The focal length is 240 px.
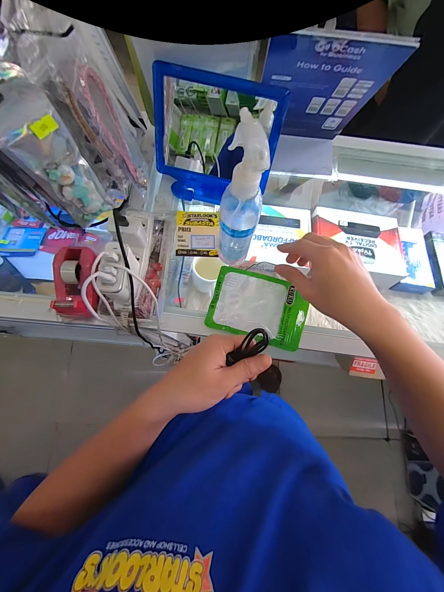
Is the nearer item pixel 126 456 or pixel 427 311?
pixel 126 456

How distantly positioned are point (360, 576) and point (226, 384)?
160 mm

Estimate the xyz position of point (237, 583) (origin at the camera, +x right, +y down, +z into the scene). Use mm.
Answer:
(10, 177, 151)

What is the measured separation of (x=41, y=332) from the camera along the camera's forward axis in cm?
113.6

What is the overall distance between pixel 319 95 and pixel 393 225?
1.482ft

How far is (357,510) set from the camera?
0.728 feet

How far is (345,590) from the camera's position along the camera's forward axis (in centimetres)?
15.1

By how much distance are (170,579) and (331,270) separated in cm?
28.7

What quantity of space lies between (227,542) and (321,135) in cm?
55.9

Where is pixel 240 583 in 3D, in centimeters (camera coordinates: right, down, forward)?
(1.2, 17.8, 15.0)

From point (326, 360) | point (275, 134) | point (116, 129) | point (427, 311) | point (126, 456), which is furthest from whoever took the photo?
point (326, 360)

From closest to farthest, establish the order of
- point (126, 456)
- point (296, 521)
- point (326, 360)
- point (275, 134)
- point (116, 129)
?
point (296, 521), point (126, 456), point (116, 129), point (275, 134), point (326, 360)

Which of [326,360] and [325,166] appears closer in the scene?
[325,166]

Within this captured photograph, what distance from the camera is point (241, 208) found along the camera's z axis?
270 mm

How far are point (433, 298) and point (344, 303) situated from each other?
568 millimetres

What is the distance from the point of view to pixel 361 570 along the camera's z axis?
0.535ft

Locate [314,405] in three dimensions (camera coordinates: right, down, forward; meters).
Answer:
(0.489, 0.579, 1.293)

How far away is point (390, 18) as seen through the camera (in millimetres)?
751

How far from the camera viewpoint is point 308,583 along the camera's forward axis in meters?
0.153

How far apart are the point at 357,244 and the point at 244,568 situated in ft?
2.108

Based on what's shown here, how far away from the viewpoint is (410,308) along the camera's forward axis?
2.043ft

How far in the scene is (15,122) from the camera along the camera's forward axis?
21.7cm

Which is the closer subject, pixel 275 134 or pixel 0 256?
pixel 275 134
